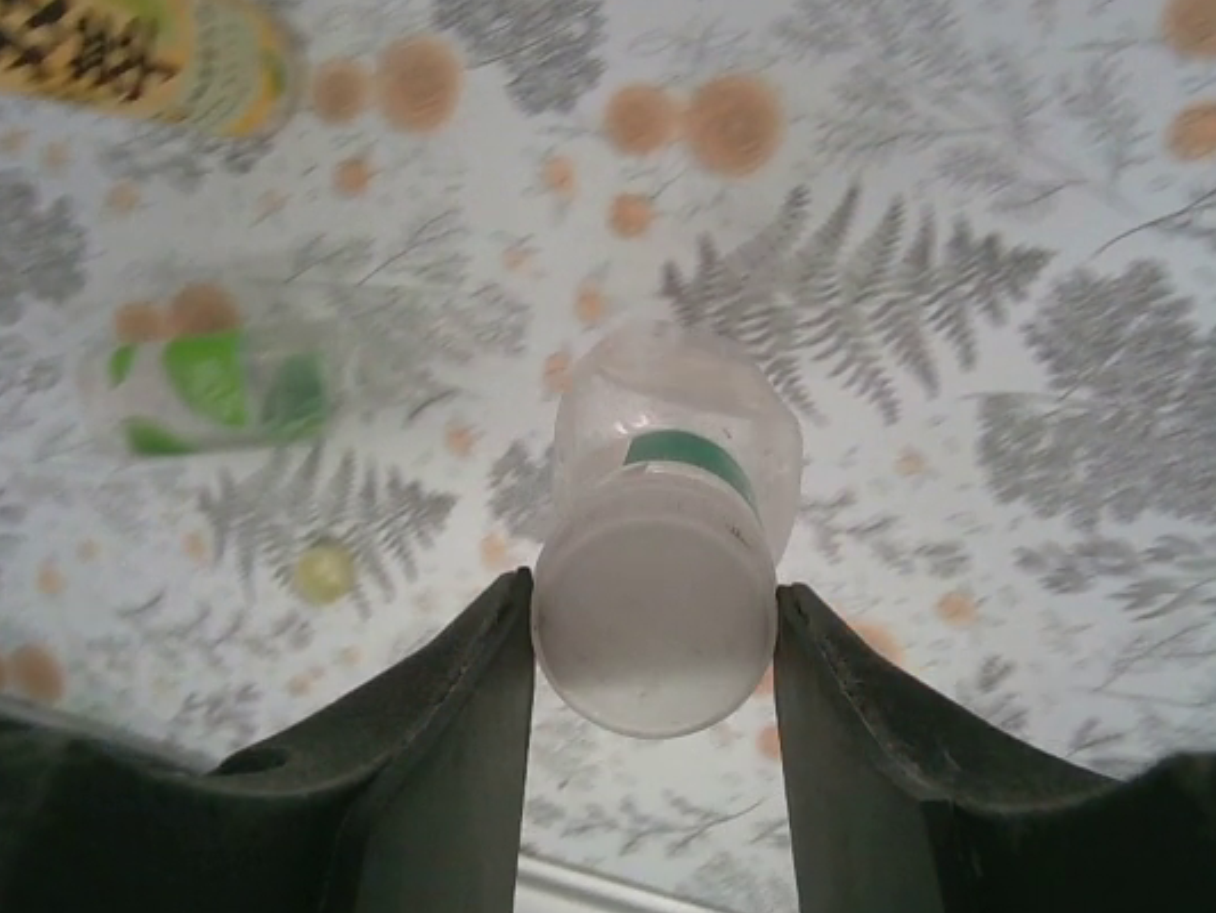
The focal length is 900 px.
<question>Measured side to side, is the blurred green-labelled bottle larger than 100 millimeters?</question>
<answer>no</answer>
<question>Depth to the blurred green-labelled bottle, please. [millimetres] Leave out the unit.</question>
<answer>398</answer>
